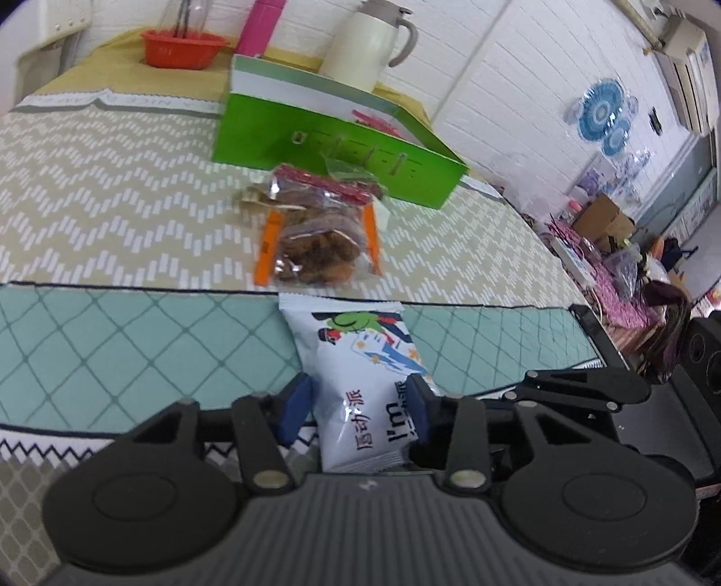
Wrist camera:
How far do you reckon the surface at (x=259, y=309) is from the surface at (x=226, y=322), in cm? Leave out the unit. 2.2
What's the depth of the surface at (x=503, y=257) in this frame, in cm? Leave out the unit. 41.2
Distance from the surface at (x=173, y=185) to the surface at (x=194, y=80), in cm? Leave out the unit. 34.6
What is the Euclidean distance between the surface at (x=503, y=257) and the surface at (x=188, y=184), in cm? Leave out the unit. 36.9
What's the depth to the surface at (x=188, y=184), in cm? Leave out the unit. 22.5
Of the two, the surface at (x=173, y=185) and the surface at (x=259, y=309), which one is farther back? surface at (x=173, y=185)
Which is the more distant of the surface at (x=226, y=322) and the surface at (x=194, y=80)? surface at (x=194, y=80)
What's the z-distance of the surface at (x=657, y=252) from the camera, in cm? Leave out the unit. 199.6
